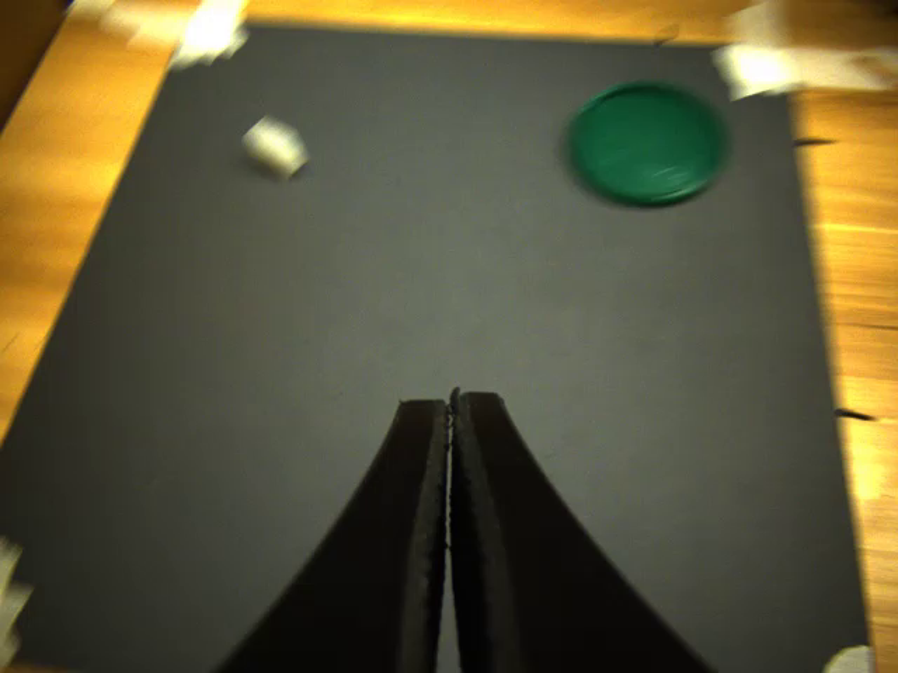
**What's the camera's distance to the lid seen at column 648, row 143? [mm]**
466mm.

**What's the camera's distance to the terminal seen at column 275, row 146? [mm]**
482mm.

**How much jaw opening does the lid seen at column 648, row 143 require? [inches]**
3.4in.

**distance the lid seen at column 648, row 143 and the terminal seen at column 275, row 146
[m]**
0.207m.

